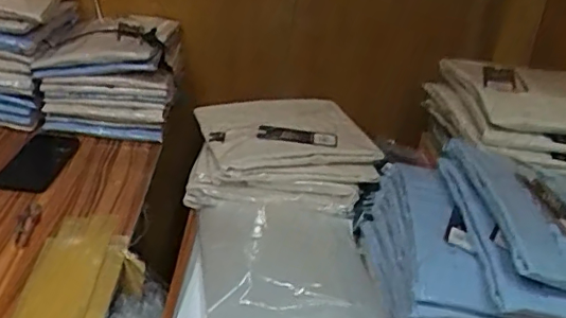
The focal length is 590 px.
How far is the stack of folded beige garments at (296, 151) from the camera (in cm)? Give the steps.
Edges: (201, 147), (384, 156)
Actual size ~ 29.6 cm
Size in the image = sqrt((384 - 201)**2 + (156 - 147)**2) = 183 px
Distance from the camera = focal length * actual size / size in the image = 590 * 29.6 / 183 = 95.4 cm
